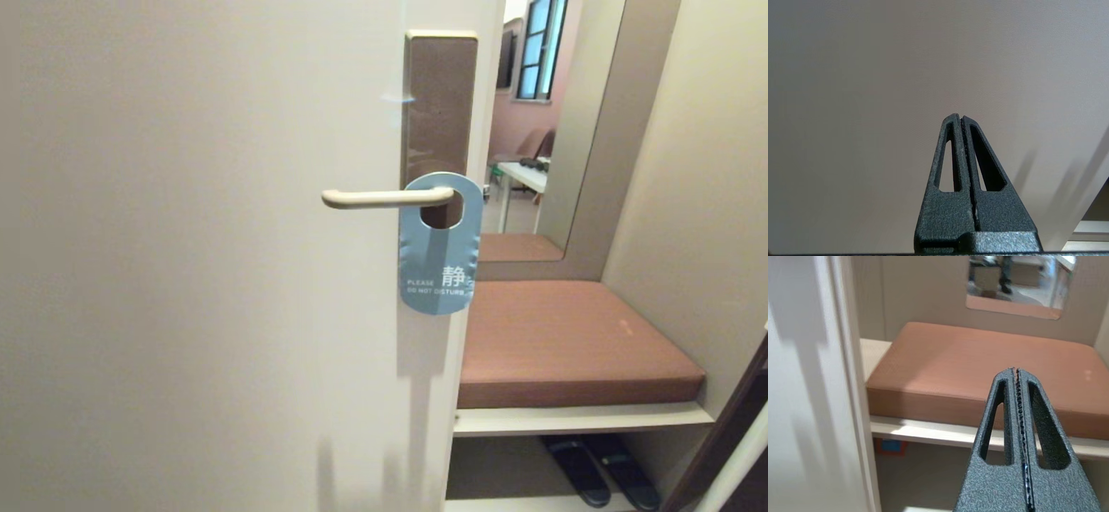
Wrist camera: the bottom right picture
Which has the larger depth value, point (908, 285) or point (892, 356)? Point (908, 285).
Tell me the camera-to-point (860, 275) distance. 99.7 centimetres.
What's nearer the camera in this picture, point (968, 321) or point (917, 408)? Point (917, 408).
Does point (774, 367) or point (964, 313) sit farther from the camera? Point (964, 313).
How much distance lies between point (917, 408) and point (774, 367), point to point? 29.4 centimetres.
